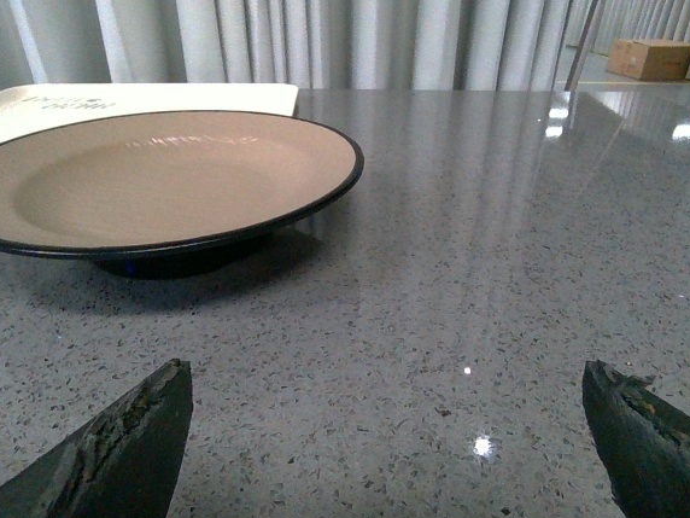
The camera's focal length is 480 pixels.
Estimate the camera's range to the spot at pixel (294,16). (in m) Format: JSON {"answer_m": 0.645}
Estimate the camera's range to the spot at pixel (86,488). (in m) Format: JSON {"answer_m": 0.066}
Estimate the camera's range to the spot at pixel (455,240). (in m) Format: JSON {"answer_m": 0.300}
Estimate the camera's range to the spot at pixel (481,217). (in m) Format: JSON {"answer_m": 0.329}
